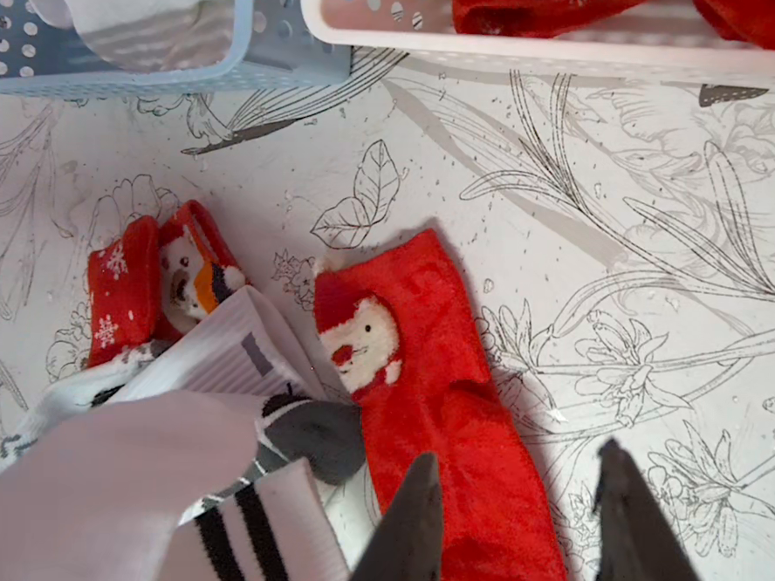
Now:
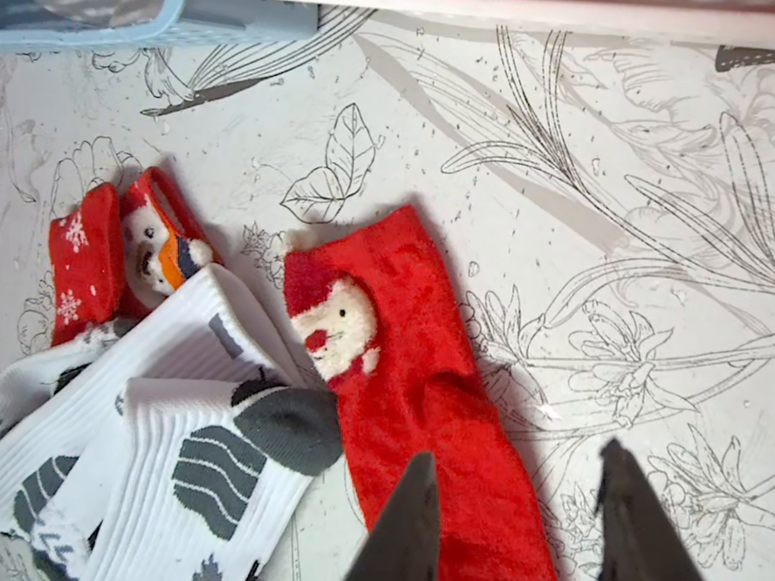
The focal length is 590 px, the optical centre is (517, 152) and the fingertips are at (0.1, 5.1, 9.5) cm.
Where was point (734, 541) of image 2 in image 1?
[727, 529]
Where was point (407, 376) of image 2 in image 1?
[427, 385]
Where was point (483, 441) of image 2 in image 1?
[498, 444]
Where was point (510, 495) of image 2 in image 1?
[522, 494]
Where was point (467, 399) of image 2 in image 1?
[483, 404]
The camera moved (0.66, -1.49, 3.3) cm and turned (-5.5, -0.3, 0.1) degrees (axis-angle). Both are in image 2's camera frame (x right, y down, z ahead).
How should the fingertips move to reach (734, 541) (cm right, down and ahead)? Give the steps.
In image 1: (727, 529)
Lens distortion: small
Corrected for the turn = (727, 529) rotated by (5.5, 0.3, -0.1) degrees = (720, 454)
Shift in y = 454 - 541 = -87 px
Pixels from centre = 454 - 152 = 302 px
Depth = (focal length * move down - pixels from centre * move ahead) / shift = (590 * (-1.49) - 302 * 3.3) / (-87) = (-879.1 - 996.6) / (-87) = -1875.7 / (-87) = 21.6 cm
Right of the camera ~ 8.0 cm
Down from the camera ~ 13.3 cm
From the fingertips = (right, down, depth) - fingertips = (8.0, 13.3, 21.6) - (0.1, 5.1, 9.5) = (7.9, 8.2, 12.1) cm
If I closed now, would that point be between the fingertips? no
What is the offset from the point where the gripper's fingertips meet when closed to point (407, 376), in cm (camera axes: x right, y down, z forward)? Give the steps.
In image 1: (427, 385)
Lens distortion: small
Corrected for the turn = (427, 385) rotated by (5.5, 0.3, -0.1) degrees = (433, 322)
Shift in y = 322 - 376 = -54 px
Pixels from centre = 322 - 152 = 170 px
Depth = (focal length * move down - pixels from centre * move ahead) / shift = (590 * (-1.49) - 170 * 3.3) / (-54) = (-879.1 - 561) / (-54) = -1440.1 / (-54) = 26.7 cm
Right of the camera ~ -5.0 cm
Down from the camera ~ 9.5 cm
From the fingertips = (right, down, depth) - fingertips = (-5.0, 9.5, 26.7) - (0.1, 5.1, 9.5) = (-5.1, 4.4, 17.2) cm
If I closed now, would that point be between the fingertips? no
